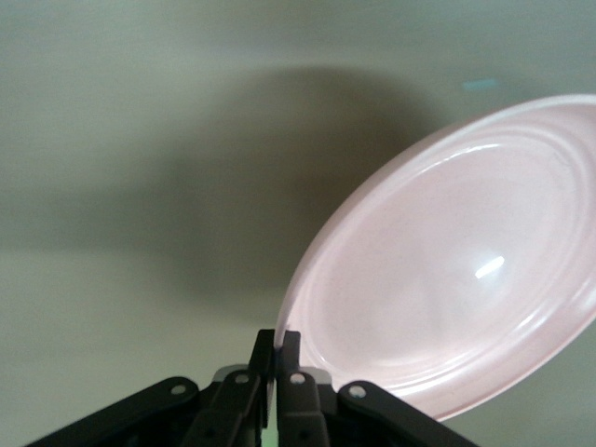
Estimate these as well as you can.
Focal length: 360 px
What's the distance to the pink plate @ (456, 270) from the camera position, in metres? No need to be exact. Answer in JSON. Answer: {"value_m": 0.18}
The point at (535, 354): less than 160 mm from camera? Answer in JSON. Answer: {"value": false}
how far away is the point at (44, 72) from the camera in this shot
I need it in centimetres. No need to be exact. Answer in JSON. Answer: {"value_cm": 17}
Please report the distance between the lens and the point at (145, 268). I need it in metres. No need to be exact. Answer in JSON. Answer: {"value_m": 0.25}
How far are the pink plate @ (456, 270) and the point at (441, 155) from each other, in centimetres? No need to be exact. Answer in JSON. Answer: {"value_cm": 7}
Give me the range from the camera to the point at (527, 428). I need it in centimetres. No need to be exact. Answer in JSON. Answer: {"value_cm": 49}
